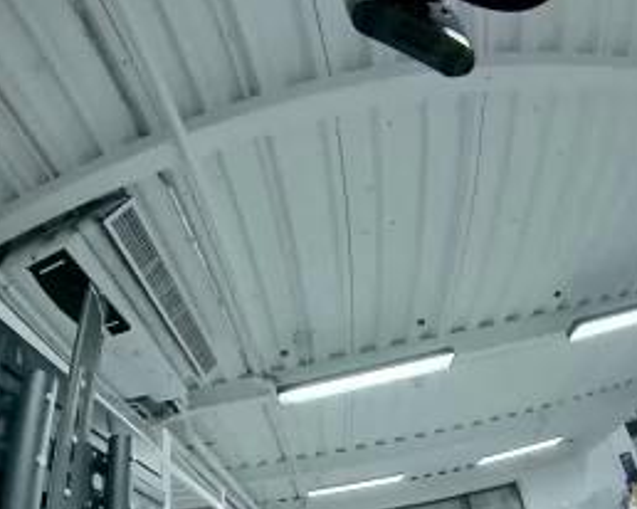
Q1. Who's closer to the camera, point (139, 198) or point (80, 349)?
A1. point (80, 349)

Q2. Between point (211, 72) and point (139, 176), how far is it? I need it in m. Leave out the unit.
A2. 0.50

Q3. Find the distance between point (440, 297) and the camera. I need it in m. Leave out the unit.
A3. 2.62

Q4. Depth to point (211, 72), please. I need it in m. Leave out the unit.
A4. 1.50

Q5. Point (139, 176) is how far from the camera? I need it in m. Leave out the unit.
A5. 1.46

